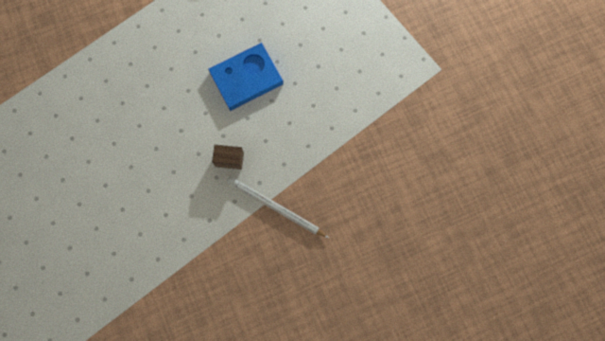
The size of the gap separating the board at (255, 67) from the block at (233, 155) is 5 centimetres.
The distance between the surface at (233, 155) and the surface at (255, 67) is 12 centimetres.
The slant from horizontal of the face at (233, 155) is 0 deg.
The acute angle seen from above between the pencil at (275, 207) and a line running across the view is 30 deg.
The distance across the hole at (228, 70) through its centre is 1 centimetre.
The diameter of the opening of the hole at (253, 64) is 3 centimetres.
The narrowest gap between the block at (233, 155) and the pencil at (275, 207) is 1 centimetre.
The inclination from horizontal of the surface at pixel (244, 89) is 0 deg.
